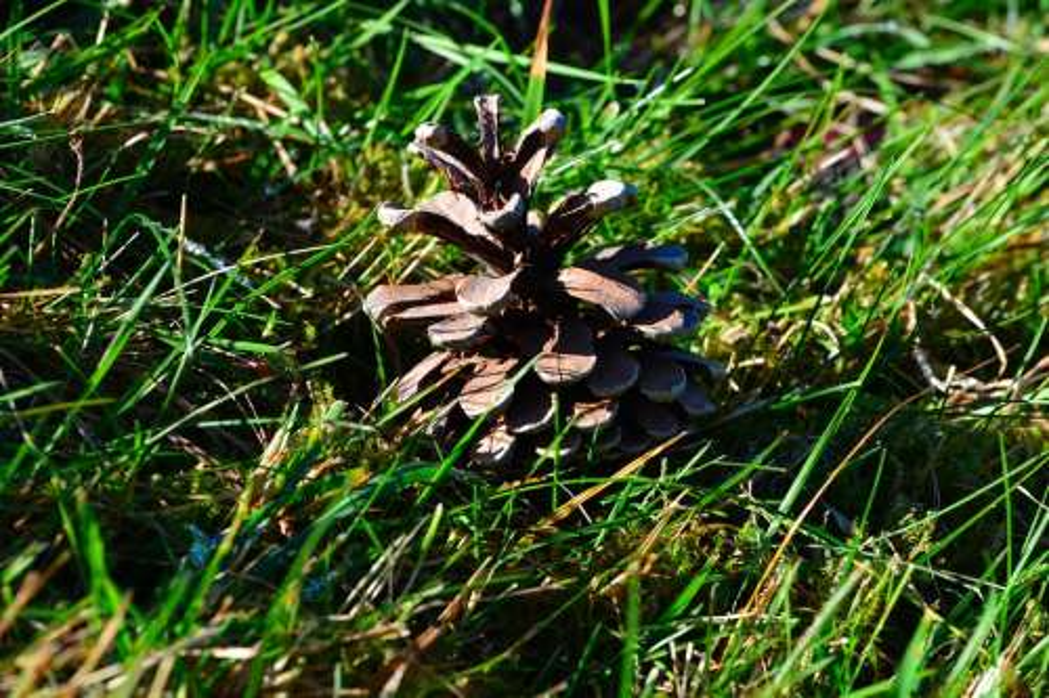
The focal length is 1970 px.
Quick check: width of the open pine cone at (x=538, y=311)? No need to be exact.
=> Somewhere near 6 centimetres.
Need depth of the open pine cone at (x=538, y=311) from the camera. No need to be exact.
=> About 32 centimetres from the camera.
